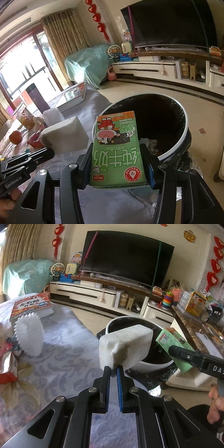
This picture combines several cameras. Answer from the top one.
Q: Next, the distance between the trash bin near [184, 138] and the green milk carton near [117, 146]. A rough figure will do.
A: I'd say 11 cm.
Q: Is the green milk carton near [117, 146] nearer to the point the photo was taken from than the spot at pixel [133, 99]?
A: yes
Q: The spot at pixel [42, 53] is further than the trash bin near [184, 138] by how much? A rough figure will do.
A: The spot at pixel [42, 53] is 159 cm farther back.
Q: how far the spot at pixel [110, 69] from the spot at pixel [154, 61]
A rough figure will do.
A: Roughly 81 cm in a straight line.
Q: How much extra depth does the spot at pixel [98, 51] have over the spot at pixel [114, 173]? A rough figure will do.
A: Around 156 cm, I think.
